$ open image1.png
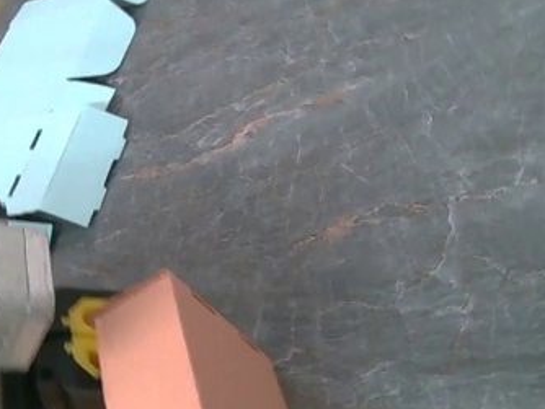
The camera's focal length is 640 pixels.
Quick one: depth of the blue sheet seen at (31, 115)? Approx. 0.529 m.
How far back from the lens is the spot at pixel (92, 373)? Approx. 0.258 m.
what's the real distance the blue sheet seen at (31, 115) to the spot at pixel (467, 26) Approx. 0.348 m.
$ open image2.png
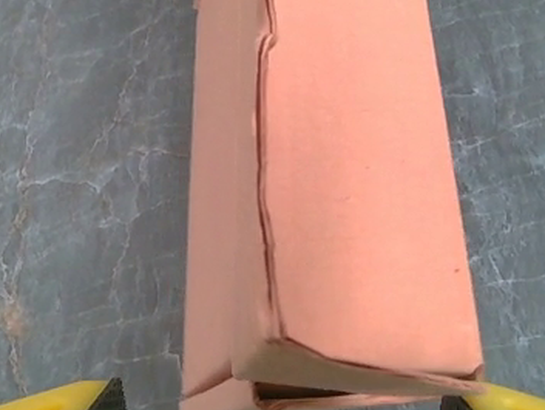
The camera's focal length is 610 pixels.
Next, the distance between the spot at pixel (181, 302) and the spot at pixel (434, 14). Approx. 0.150 m.
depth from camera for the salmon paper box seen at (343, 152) Approx. 0.090 m.
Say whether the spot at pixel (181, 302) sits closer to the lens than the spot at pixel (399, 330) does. No.
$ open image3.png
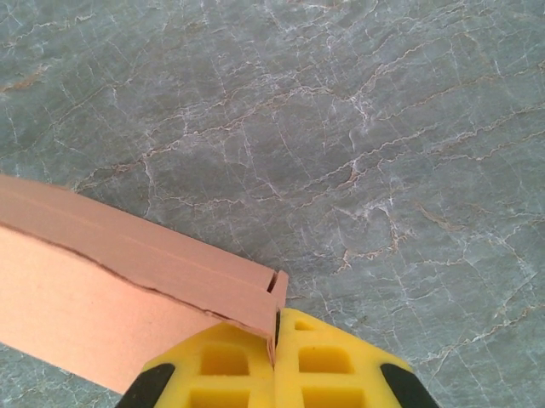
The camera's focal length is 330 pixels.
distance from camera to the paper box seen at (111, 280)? Approx. 0.098 m.
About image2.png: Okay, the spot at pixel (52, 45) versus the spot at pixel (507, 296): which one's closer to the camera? The spot at pixel (507, 296).
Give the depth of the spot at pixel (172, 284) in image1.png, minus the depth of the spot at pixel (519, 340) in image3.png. 0.072 m.
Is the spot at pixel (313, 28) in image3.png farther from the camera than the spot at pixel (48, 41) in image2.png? No.
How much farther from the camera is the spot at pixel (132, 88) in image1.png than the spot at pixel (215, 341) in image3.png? 0.459 m.
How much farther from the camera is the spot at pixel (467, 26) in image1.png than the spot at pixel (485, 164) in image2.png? 0.192 m.
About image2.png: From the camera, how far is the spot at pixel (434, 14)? Approx. 0.241 m.
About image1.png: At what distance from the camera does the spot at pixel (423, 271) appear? Approx. 0.326 m.
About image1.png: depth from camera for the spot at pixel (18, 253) Approx. 0.217 m.
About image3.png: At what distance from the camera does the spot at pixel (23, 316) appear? Approx. 0.103 m.
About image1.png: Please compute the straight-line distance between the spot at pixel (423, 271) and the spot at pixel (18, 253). Approx. 0.197 m.
